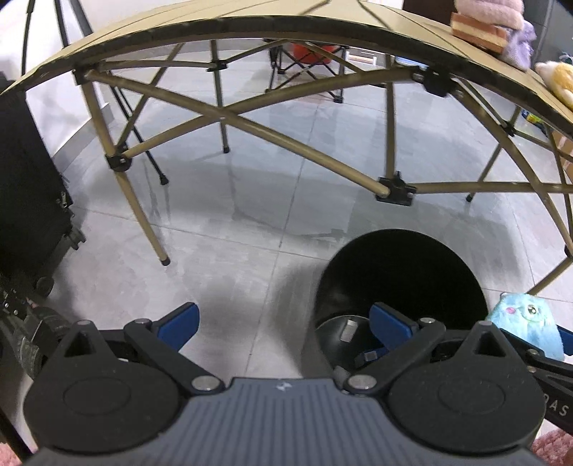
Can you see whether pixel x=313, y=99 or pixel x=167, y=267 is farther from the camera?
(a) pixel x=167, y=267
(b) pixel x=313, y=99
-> b
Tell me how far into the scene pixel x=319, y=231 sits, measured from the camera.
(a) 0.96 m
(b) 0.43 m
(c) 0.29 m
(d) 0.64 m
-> d
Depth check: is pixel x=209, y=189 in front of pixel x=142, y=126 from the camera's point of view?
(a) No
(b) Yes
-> b
